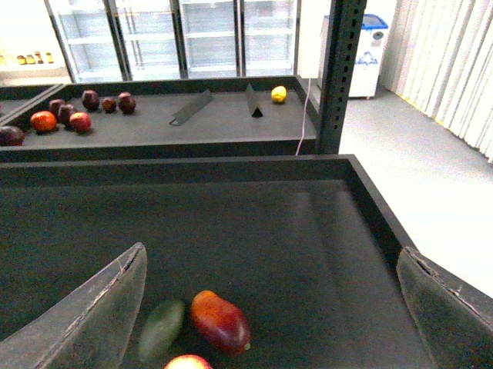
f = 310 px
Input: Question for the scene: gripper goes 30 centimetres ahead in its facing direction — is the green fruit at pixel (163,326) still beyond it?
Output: no
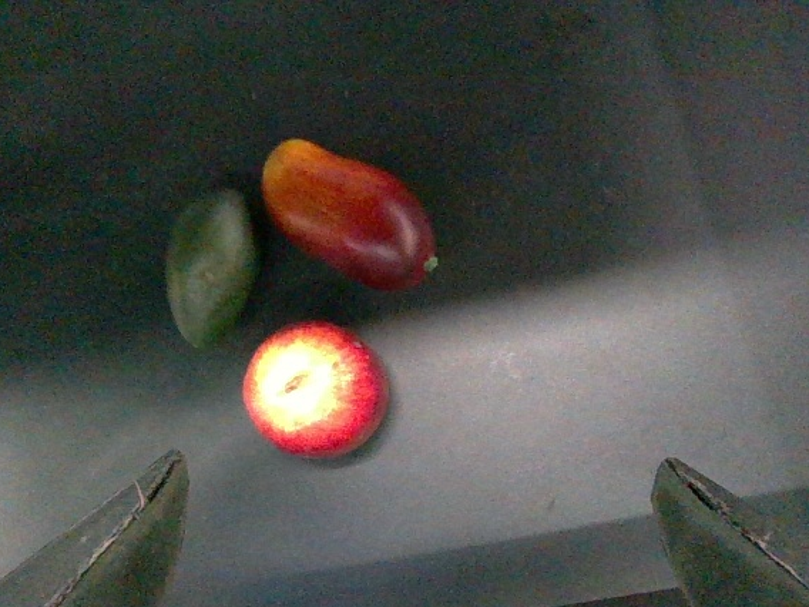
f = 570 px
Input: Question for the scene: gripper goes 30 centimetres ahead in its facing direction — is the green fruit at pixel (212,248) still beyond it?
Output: no
